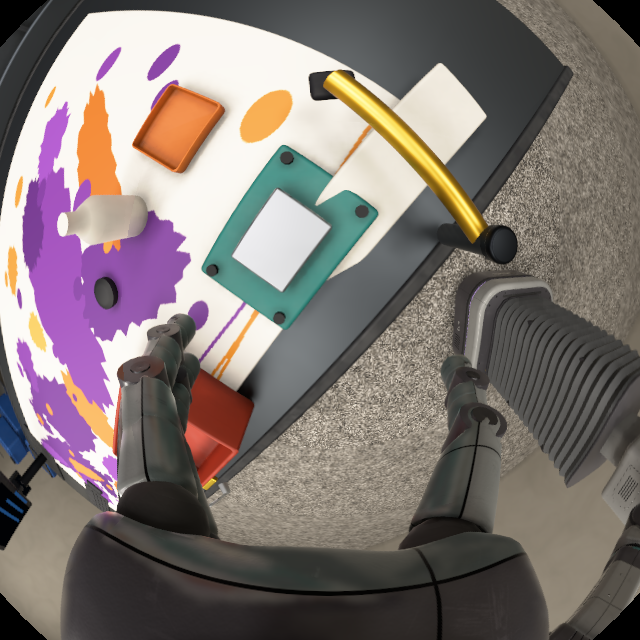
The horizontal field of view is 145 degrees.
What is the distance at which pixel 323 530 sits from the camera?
210.1 centimetres

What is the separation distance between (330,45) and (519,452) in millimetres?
2809

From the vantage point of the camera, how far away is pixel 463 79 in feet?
0.685

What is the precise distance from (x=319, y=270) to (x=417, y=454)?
1.734 meters

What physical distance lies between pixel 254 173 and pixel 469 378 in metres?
0.314

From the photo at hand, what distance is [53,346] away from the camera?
40.3 centimetres

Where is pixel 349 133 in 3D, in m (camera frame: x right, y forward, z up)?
(0.037, 0.253, 0.231)

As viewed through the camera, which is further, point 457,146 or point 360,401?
point 360,401

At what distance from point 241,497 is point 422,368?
1968mm

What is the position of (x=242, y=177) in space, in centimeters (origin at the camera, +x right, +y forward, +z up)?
(-9.9, 27.8, 18.2)

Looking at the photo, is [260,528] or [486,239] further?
[260,528]

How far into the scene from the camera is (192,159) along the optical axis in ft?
0.873

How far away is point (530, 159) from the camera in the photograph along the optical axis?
31.30 inches

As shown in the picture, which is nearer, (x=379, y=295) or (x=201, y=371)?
(x=379, y=295)

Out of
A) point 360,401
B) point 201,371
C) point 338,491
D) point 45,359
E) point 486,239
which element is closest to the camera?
point 486,239

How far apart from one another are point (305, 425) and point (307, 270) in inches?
52.00

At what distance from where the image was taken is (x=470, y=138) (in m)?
0.249

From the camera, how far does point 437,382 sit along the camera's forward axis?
4.228ft

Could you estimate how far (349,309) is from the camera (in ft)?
1.160

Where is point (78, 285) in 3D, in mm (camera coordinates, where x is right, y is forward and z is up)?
(-481, 338, 69)

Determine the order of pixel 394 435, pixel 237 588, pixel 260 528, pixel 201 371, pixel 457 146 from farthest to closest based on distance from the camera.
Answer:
pixel 260 528 → pixel 394 435 → pixel 201 371 → pixel 457 146 → pixel 237 588

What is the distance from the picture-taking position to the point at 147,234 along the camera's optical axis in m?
0.305

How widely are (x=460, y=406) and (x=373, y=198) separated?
0.875ft
